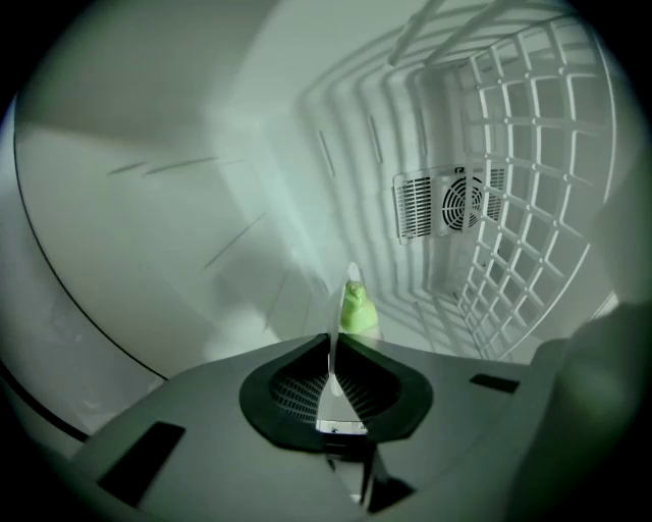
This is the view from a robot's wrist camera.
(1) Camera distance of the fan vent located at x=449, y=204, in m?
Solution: 0.172
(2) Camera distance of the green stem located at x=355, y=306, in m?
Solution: 0.111
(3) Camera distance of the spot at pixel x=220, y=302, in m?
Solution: 0.092
